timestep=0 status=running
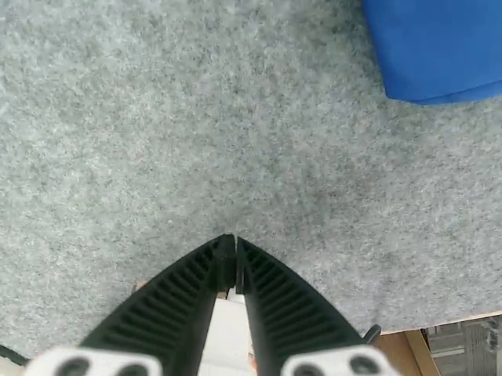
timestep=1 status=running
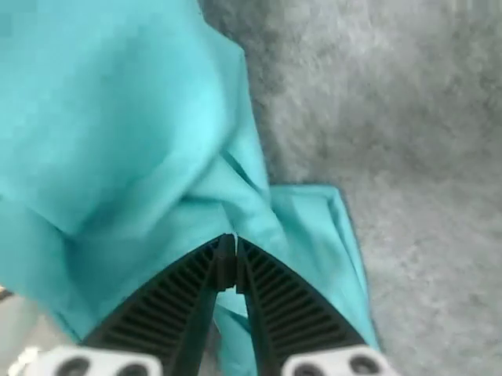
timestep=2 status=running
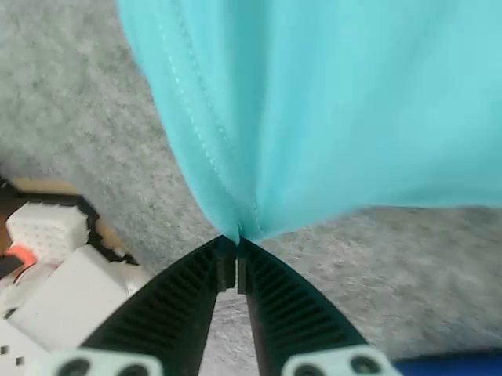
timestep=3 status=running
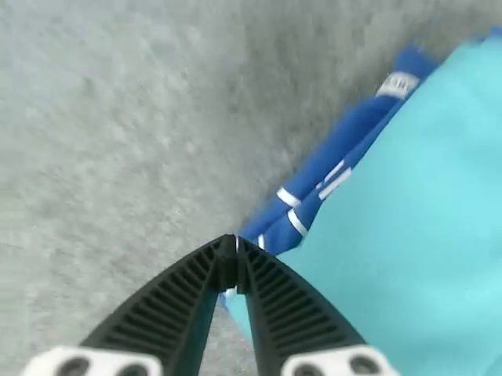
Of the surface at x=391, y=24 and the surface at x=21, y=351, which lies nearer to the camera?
The surface at x=391, y=24 sits closer.
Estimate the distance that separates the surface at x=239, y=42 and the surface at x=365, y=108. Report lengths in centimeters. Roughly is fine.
Best guess: 7 cm.
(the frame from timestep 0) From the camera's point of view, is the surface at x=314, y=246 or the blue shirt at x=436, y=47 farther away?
The surface at x=314, y=246.
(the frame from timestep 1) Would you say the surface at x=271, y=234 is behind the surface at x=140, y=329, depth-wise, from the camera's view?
Yes.
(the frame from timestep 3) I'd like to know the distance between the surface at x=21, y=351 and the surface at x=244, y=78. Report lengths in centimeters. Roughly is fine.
It comes to 22 cm.
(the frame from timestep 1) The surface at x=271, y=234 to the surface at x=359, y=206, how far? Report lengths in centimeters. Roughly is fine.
Around 5 cm.
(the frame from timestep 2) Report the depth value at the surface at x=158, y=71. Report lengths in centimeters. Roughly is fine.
Its depth is about 13 cm.
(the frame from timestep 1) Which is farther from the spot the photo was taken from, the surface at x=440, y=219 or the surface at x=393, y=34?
My answer is the surface at x=440, y=219.
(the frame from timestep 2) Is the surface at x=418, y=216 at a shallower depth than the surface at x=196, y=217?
Yes.
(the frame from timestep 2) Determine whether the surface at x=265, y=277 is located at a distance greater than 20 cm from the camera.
No.
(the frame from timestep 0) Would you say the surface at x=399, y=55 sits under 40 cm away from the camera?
Yes.
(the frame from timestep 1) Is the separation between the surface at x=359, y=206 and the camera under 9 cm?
No.
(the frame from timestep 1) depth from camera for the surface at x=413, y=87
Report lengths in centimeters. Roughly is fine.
The camera is 15 cm from the surface at x=413, y=87.
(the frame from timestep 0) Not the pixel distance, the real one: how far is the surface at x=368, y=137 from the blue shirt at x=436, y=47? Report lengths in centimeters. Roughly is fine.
Looks like 6 cm.
